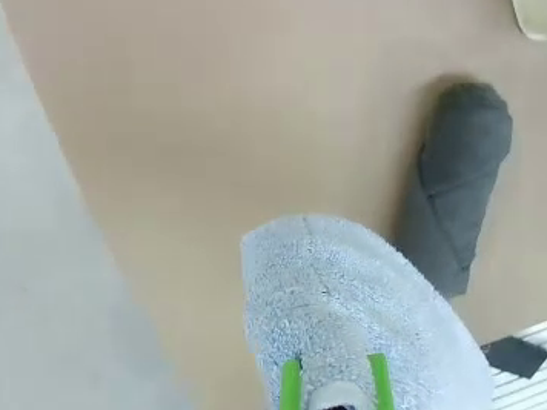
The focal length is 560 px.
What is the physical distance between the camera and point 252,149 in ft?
1.713

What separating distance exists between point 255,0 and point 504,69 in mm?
248

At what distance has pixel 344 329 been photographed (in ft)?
0.517

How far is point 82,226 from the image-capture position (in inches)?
58.47

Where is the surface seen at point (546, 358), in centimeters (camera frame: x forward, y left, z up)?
(83.7, -46.2, -25.5)

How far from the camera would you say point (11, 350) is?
164.1cm

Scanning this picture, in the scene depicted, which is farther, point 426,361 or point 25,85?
point 25,85

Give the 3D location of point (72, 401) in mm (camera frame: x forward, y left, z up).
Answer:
(1744, 692, -668)

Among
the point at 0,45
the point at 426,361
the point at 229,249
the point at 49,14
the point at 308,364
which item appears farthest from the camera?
the point at 0,45

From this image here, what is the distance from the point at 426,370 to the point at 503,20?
16.93 inches

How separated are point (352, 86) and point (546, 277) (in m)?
0.334

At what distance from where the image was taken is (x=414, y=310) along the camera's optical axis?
0.175 metres

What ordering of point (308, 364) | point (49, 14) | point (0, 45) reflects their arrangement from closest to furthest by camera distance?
point (308, 364) < point (49, 14) < point (0, 45)

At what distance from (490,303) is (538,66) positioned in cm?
27.8

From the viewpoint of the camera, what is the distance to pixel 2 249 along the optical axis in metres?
1.495

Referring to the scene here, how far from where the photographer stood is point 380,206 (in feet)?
1.819

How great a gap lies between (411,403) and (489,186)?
36.8 cm

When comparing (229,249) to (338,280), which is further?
(229,249)

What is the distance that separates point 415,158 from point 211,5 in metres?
0.244

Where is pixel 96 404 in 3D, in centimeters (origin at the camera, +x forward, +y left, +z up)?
(175.8, 61.2, -67.9)

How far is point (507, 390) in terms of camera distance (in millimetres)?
878

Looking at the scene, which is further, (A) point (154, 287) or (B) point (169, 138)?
(A) point (154, 287)

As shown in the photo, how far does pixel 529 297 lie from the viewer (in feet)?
2.020
